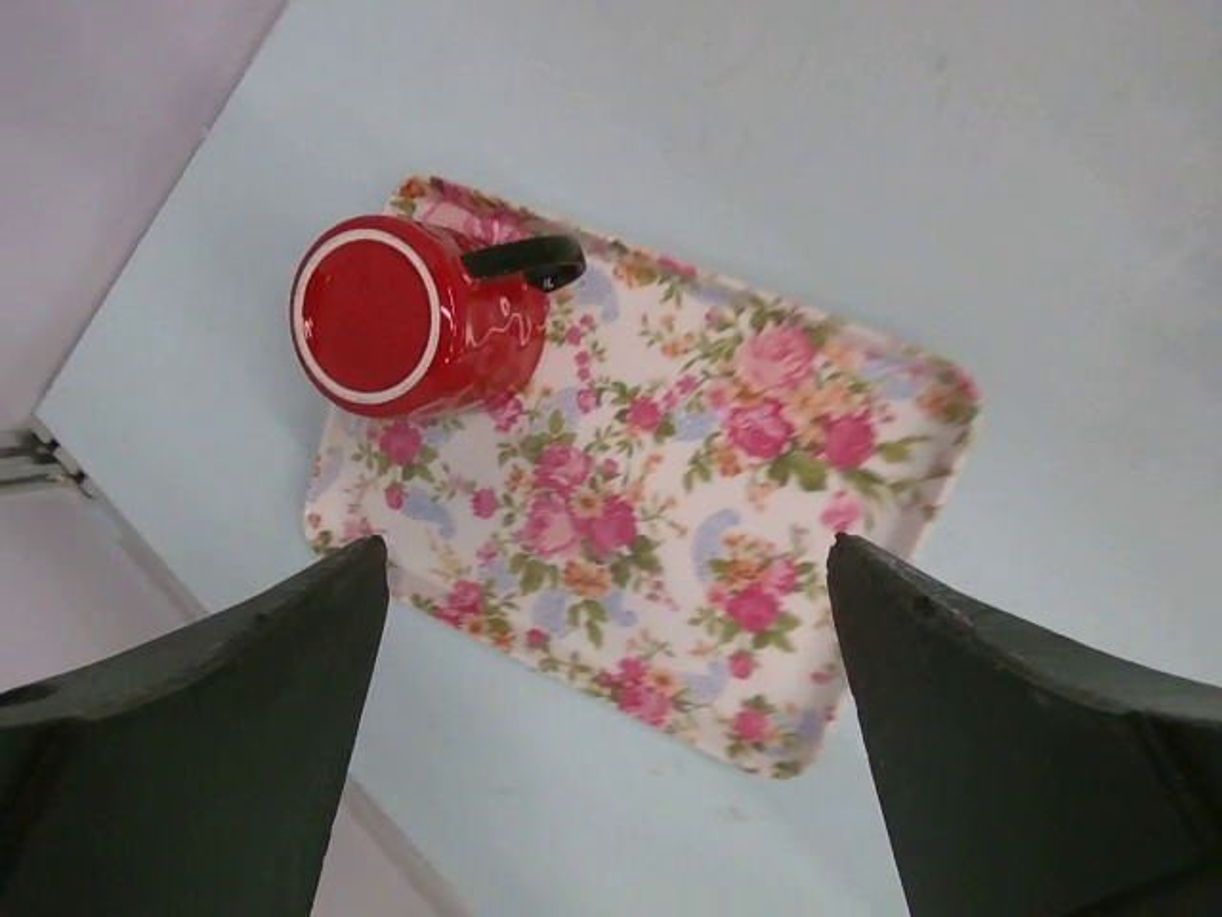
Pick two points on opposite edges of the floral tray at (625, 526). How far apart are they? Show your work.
Actual size ~ 21.3 cm
Edge pixels: (541, 668), (700, 271)
Size in pixels = sqrt((700 - 541)**2 + (668 - 271)**2) = 428 px
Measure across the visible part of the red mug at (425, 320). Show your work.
Actual size ~ 11.2 cm
Edge pixels: (292, 306), (544, 334)
Size in pixels = sqrt((544 - 292)**2 + (334 - 306)**2) = 254 px
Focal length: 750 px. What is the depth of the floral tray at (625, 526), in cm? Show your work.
Depth = focal length * actual size / size in pixels = 750 * 21.3 / 428 = 37.3 cm
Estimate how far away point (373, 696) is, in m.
0.433
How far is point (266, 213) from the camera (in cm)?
40.4
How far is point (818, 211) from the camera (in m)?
0.329
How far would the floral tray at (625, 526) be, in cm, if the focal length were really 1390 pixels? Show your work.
Depth = focal length * actual size / size in pixels = 1390 * 21.3 / 428 = 69.2 cm
